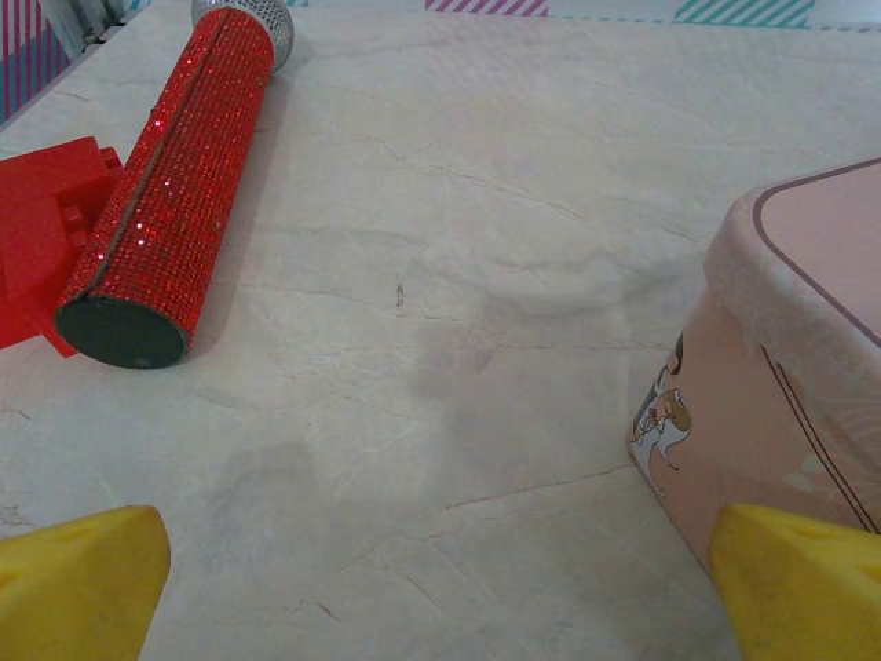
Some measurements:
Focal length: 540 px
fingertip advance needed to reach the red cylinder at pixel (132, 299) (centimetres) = 7.7
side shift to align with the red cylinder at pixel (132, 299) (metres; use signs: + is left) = 0.088
